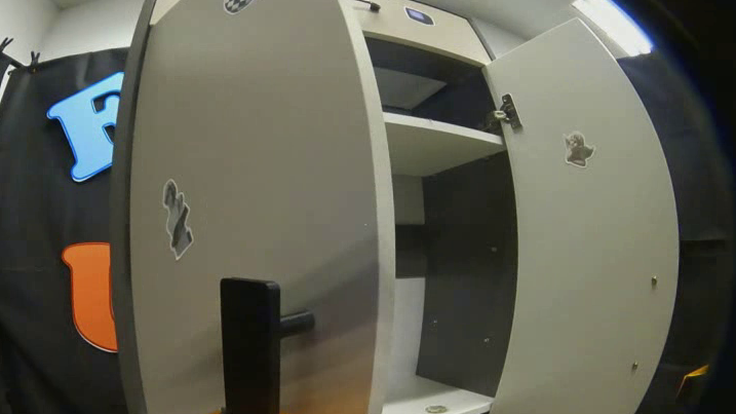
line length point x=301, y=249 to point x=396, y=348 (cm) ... 50.7
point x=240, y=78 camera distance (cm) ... 18.3
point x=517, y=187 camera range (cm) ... 40.9
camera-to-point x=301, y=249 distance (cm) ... 15.1
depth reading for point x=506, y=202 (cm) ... 44.3
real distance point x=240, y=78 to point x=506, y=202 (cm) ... 38.4
